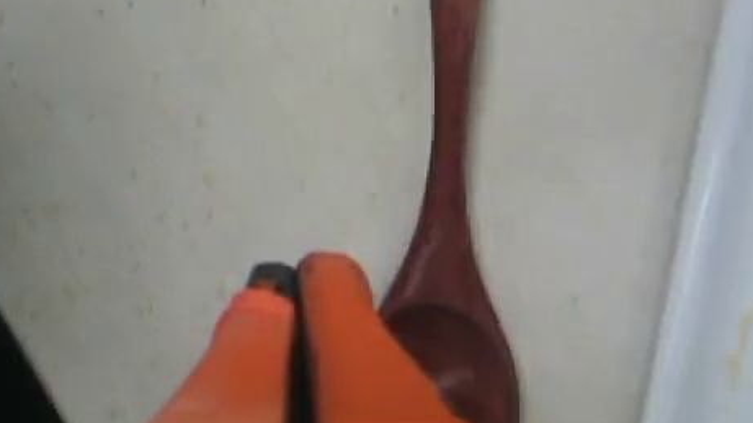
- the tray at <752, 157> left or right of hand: Right
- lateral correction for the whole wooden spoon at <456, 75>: Right by 1.6 inches
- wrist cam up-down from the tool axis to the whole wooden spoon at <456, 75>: Up by 0.5 inches
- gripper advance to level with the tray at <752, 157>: 2.7 inches
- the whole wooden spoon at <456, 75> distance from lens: 7.7 inches
